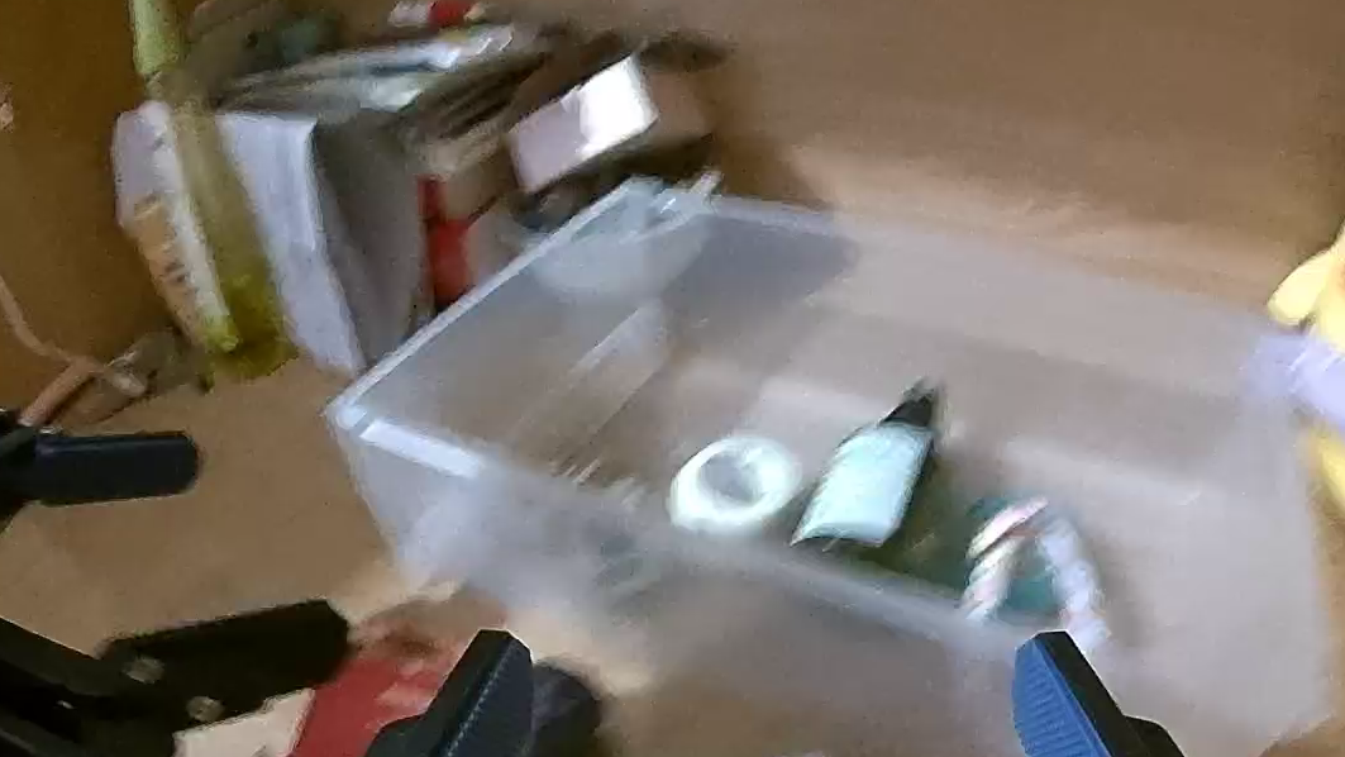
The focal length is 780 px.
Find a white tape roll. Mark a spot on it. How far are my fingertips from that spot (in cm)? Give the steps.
Where the fingertips would meet: at (774, 661), depth ≈ 12.9 cm
White tape roll: at (743, 482), depth ≈ 24.7 cm
Forward = object depth − fingertip depth = 24.7 − 12.9 = 11.8 cm
Right of the fingertips ≈ -0.9 cm
Down from the fingertips ≈ -2.5 cm
Straight-line distance = √(forward² + right² + down²) = √(11.8² + (-0.9)² + (-2.5)²) = 12.1 cm
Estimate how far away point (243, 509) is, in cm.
27.8
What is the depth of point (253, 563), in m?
0.254
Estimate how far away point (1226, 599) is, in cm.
19.8
